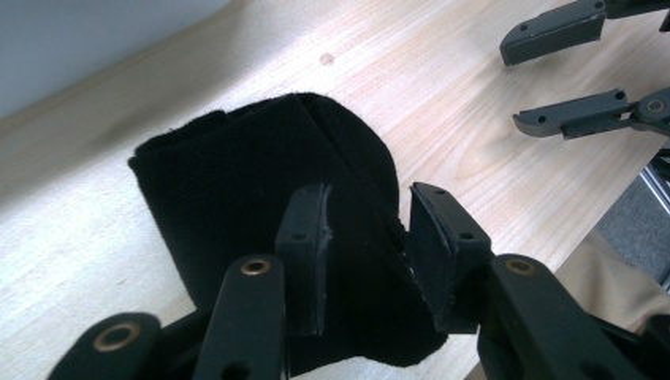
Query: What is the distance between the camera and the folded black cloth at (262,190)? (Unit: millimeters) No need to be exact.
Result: 99 millimeters.
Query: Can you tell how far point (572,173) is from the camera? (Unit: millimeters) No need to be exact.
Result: 187 millimeters.
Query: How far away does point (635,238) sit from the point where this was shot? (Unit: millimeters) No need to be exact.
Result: 1013 millimeters.
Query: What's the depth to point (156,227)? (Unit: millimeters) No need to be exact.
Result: 128 millimeters.
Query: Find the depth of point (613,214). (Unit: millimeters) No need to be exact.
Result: 1003 millimeters.
